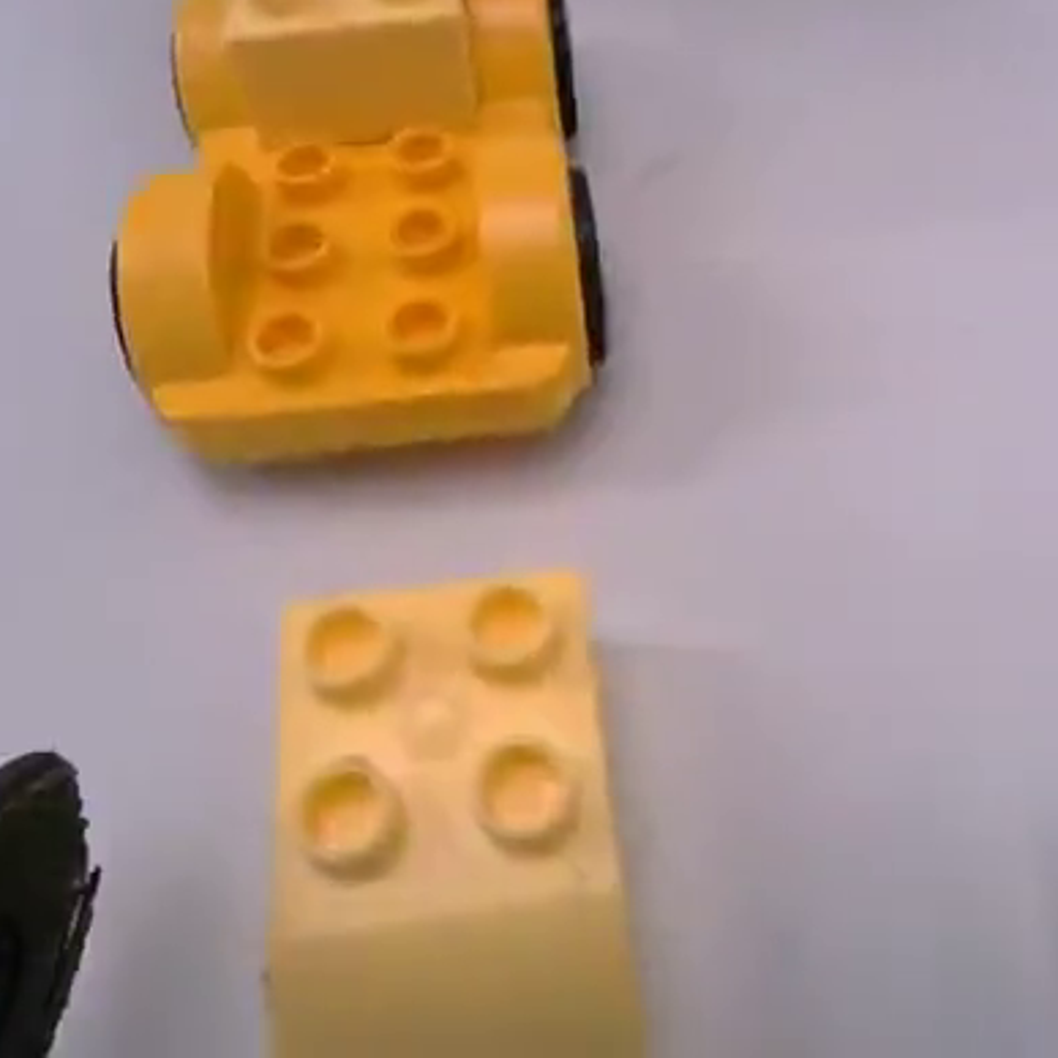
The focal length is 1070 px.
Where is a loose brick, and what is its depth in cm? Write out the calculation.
Location: (454, 950)
Edges: (276, 815), (614, 815)
Apparent size = 614 - 276 = 338 px
Real size ≈ 3.1 cm
Depth = focal length * real size / apparent size = 1070 * 3.1 / 338 = 9.8 cm
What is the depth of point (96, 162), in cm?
18.7
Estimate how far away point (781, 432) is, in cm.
14.5
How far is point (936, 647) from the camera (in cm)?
12.6
